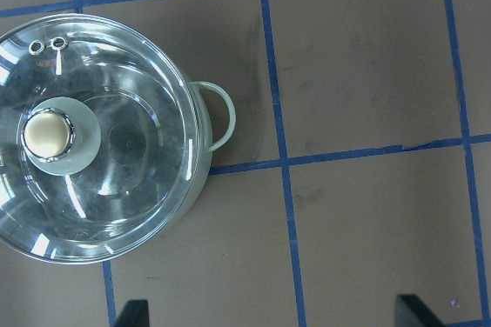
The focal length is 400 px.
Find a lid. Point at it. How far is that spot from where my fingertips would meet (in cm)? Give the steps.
Where the fingertips would meet: pixel (269, 304), depth ≈ 16.0 cm
Lid: pixel (78, 132), depth ≈ 34.2 cm
Ahead = object depth - fingertip depth = 34.2 - 16.0 = 18.2 cm
Right of the fingertips ≈ -15.0 cm
Down from the fingertips ≈ -7.8 cm
Straight-line distance = √(ahead² + right² + down²) = √(18.2² + (-15.0)² + (-7.8)²) = 24.8 cm
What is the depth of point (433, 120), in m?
0.518
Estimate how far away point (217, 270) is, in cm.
52.0
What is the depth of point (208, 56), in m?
0.521
